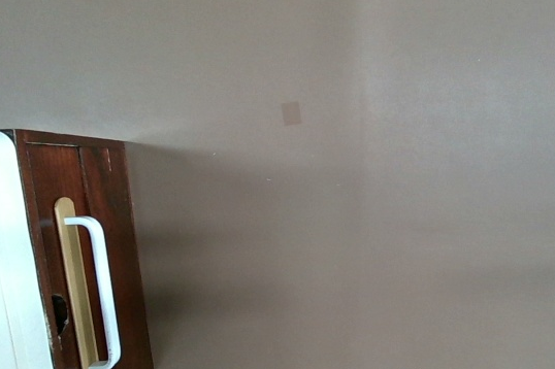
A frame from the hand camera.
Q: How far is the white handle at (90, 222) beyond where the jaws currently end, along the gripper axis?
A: 24.9 cm
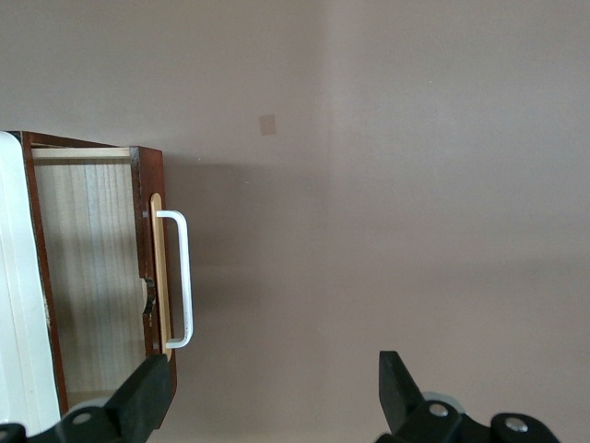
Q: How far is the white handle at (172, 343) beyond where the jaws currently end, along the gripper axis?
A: 25.2 cm
